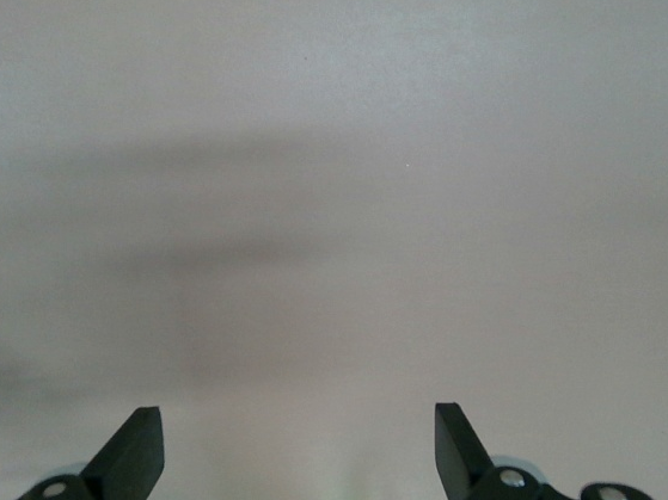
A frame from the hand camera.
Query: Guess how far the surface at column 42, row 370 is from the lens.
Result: 56 centimetres
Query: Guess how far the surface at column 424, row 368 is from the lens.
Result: 59 centimetres
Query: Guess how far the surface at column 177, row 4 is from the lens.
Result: 45 centimetres
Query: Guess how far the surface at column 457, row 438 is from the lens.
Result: 13 centimetres
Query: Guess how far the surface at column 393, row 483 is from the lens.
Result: 64 centimetres
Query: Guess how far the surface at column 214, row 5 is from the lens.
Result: 45 centimetres
